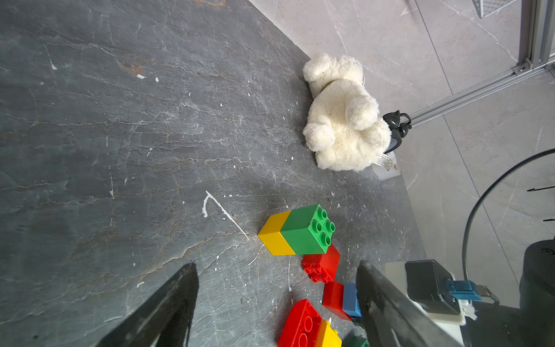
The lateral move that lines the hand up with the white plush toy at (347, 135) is 4.9 in right.
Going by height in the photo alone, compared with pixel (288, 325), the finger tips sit higher.
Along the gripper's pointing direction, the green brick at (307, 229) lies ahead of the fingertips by 2.9 in.
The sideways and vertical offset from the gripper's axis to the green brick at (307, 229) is 1.1 in right and 1.7 in down.
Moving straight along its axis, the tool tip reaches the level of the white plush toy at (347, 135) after 10.3 in.
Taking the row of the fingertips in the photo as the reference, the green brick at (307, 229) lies above it.
